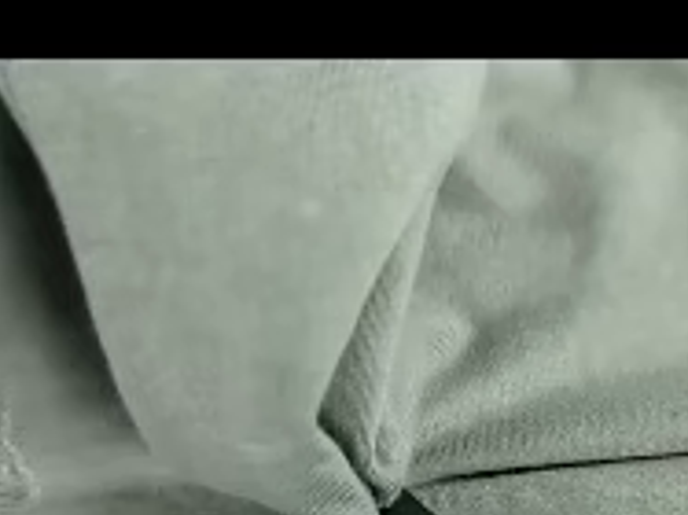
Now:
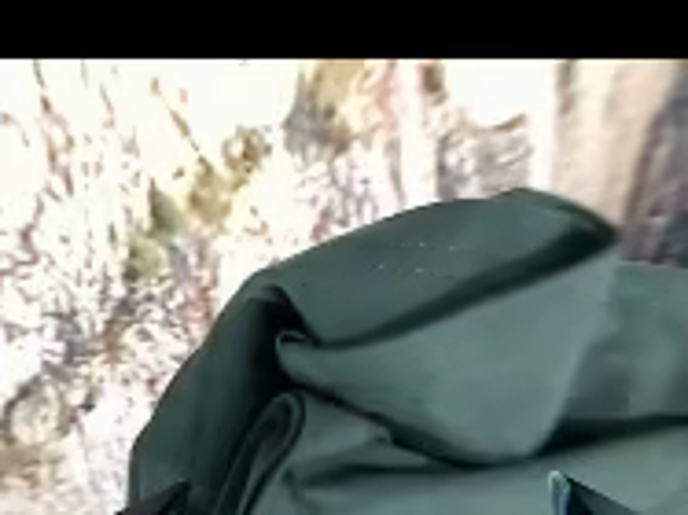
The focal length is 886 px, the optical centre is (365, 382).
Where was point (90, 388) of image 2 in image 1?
out of view
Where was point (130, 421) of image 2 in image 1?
out of view
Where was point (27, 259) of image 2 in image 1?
out of view
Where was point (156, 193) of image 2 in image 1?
out of view
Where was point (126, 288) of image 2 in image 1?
out of view
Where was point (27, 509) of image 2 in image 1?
out of view
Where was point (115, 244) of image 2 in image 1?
out of view
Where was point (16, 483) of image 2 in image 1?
out of view
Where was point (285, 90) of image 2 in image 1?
out of view
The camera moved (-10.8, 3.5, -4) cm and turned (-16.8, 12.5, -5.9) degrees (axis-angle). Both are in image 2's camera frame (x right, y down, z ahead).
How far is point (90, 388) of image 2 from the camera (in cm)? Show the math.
Same point in image 1: out of view, so can't triangulate
Estimated depth ≈ 23.1 cm
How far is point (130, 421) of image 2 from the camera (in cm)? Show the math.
Same point in image 1: out of view, so can't triangulate
Estimated depth ≈ 23.8 cm
